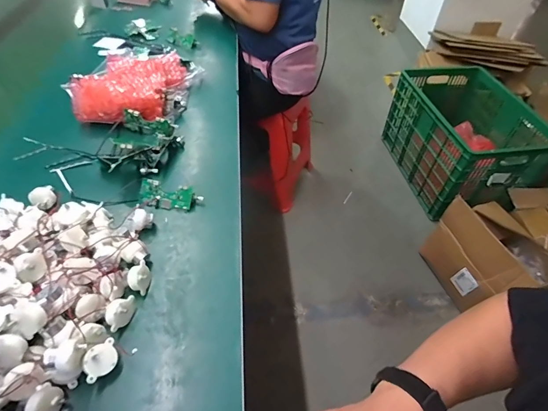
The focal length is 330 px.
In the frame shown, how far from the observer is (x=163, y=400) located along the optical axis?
0.372 metres

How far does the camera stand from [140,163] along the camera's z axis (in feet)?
1.965

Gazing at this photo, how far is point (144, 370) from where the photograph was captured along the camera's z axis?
391 mm

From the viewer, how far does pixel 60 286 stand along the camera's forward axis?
1.284 ft

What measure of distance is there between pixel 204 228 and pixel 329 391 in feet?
2.724

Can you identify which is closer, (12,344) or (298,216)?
(12,344)

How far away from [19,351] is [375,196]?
1.217 m

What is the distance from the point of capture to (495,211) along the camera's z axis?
1184 millimetres

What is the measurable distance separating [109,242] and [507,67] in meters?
2.263

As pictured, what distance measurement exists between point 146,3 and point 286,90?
535 mm

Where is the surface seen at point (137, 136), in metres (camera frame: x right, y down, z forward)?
(-0.264, -0.134, 0.655)

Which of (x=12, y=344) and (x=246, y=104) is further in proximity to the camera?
(x=246, y=104)

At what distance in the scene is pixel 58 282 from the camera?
39.2 centimetres

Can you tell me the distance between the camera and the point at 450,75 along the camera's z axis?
1.674 meters

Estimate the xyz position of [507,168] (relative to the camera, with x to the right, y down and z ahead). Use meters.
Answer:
(0.977, -0.155, 1.298)

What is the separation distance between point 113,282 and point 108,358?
0.091 metres

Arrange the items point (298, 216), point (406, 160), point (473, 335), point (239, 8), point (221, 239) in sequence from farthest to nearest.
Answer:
point (406, 160) → point (298, 216) → point (239, 8) → point (221, 239) → point (473, 335)

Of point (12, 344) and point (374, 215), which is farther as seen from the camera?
point (374, 215)

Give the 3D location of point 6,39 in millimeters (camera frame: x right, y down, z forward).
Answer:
(-1083, -677, 1407)

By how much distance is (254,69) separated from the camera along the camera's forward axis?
1.066m

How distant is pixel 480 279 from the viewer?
1046 millimetres

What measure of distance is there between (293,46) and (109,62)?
547 millimetres

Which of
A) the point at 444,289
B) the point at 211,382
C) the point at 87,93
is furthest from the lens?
the point at 444,289
